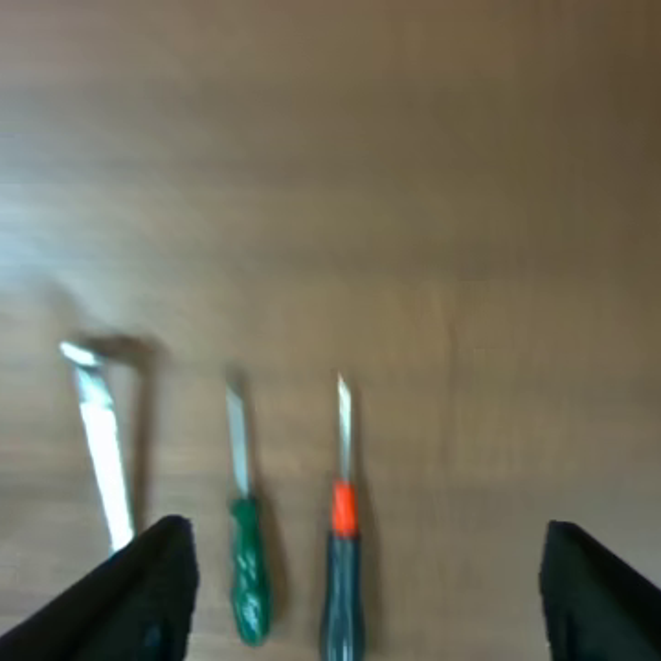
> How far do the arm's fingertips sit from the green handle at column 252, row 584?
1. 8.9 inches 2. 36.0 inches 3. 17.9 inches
1
